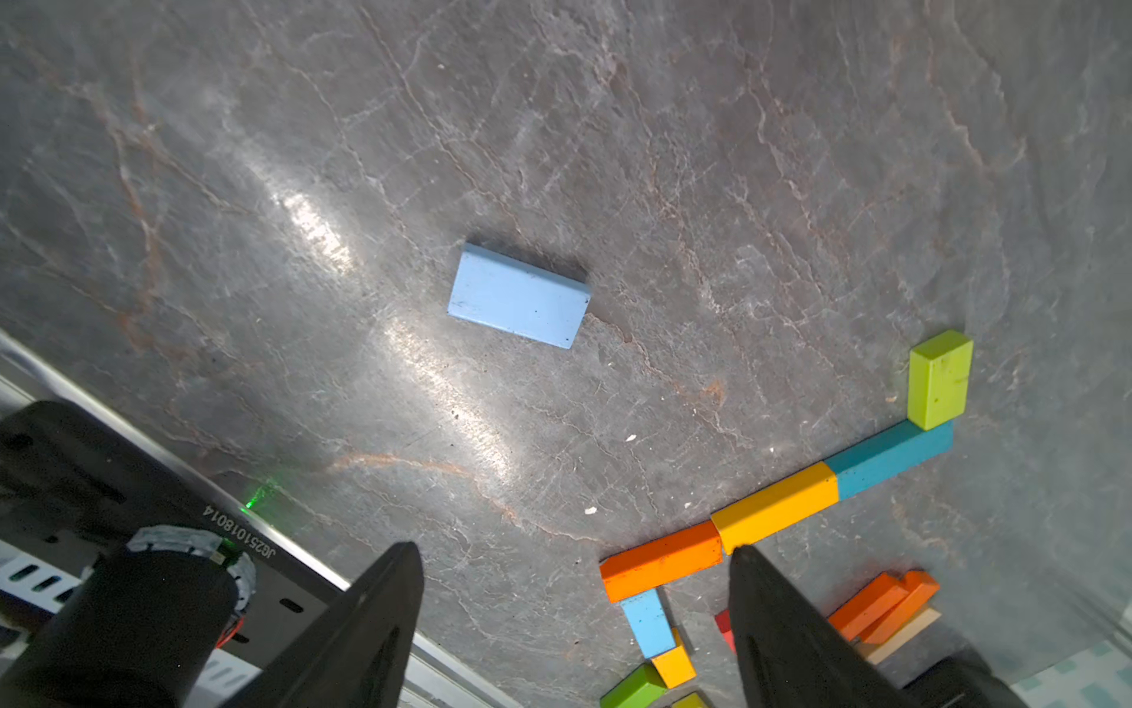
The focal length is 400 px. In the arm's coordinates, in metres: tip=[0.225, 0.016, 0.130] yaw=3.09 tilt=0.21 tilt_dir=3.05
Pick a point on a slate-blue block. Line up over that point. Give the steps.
Slate-blue block: at (509, 296)
Spot straight below the gripper: (520, 336)
Gap right in the image ≈ -0.005 m
Gap up in the image ≈ 0.026 m
Image right, in the arm's axes = (cos(yaw), sin(yaw)) = (cos(3.09), sin(3.09)) = (-0.999, 0.052)
Image up, in the arm's axes = (-sin(yaw), cos(yaw)) = (-0.052, -0.999)
Move = gap right × image right + gap up × image up = -0.005 × (-0.999, 0.052) + 0.026 × (-0.052, -0.999) = (0.004, -0.026) m
New position = tip + move = (0.225, 0.016) + (0.004, -0.026) = (0.229, -0.010) m
Length of the move = √(0.004² + (-0.026)²) = 0.026 m
Lined up before the move (within 0.02 m)? 0.026 ≥ 0.02, so no
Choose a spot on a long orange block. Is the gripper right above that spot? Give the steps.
Long orange block: at (674, 556)
Spot straight below the gripper: (520, 336)
Gap right in the image ≈ 0.097 m
Gap up in the image ≈ -0.165 m
Image right, in the arm's axes = (cos(yaw), sin(yaw)) = (cos(3.09), sin(3.09)) = (-0.999, 0.052)
Image up, in the arm's axes = (-sin(yaw), cos(yaw)) = (-0.052, -0.999)
Move = gap right × image right + gap up × image up = 0.097 × (-0.999, 0.052) + (-0.165) × (-0.052, -0.999) = (-0.088, 0.170) m
New position = tip + move = (0.225, 0.016) + (-0.088, 0.170) = (0.137, 0.186) m
Length of the move = √((-0.088)² + 0.170²) = 0.191 m
Lined up (within 0.02 m)? 0.191 ≥ 0.02, so no
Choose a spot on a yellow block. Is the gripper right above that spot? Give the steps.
Yellow block: at (796, 497)
Spot straight below the gripper: (520, 336)
Gap right in the image ≈ 0.182 m
Gap up in the image ≈ -0.129 m
Image right, in the arm's axes = (cos(yaw), sin(yaw)) = (cos(3.09), sin(3.09)) = (-0.999, 0.052)
Image up, in the arm's axes = (-sin(yaw), cos(yaw)) = (-0.052, -0.999)
Move = gap right × image right + gap up × image up = 0.182 × (-0.999, 0.052) + (-0.129) × (-0.052, -0.999) = (-0.175, 0.138) m
New position = tip + move = (0.225, 0.016) + (-0.175, 0.138) = (0.050, 0.154) m
Length of the move = √((-0.175)² + 0.138²) = 0.223 m
Lined up (within 0.02 m)? 0.223 ≥ 0.02, so no
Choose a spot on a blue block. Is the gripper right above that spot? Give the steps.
Blue block: at (642, 608)
Spot straight below the gripper: (520, 336)
Gap right in the image ≈ 0.077 m
Gap up in the image ≈ -0.216 m
Image right, in the arm's axes = (cos(yaw), sin(yaw)) = (cos(3.09), sin(3.09)) = (-0.999, 0.052)
Image up, in the arm's axes = (-sin(yaw), cos(yaw)) = (-0.052, -0.999)
Move = gap right × image right + gap up × image up = 0.077 × (-0.999, 0.052) + (-0.216) × (-0.052, -0.999) = (-0.066, 0.220) m
New position = tip + move = (0.225, 0.016) + (-0.066, 0.220) = (0.159, 0.236) m
Length of the move = √((-0.066)² + 0.220²) = 0.230 m
Lined up (within 0.02 m)? 0.230 ≥ 0.02, so no
